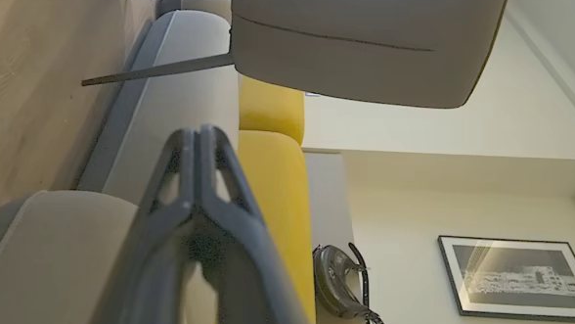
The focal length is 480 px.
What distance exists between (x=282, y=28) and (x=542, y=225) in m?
2.614

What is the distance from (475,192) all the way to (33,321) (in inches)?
116.69

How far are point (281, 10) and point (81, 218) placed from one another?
0.599 meters

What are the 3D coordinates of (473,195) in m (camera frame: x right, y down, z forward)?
(1.111, 0.182, 3.193)

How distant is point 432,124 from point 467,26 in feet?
6.876

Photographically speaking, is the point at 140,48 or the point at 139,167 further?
the point at 140,48

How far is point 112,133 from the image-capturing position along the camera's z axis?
1.250m

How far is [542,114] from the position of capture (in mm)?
3270

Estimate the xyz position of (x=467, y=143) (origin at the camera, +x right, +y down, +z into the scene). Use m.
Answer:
(1.023, -0.123, 2.976)

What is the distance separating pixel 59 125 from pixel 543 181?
2921 mm

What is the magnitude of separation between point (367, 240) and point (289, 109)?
928mm

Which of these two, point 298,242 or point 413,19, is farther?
point 298,242

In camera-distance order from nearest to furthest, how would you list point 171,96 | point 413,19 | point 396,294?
point 413,19, point 171,96, point 396,294

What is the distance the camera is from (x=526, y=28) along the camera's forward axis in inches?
154.98

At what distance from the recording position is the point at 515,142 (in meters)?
3.048

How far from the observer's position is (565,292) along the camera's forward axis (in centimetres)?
286.3

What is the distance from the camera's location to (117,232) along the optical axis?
27.78 inches

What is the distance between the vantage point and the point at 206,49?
1.594 metres

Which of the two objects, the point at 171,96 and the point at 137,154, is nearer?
the point at 137,154

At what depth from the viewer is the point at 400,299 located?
2648 millimetres

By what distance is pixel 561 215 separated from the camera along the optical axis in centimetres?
319.1

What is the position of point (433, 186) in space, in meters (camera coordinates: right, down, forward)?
(0.859, 0.129, 3.114)

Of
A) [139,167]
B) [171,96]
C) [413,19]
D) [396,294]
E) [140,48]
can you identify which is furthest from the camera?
[396,294]
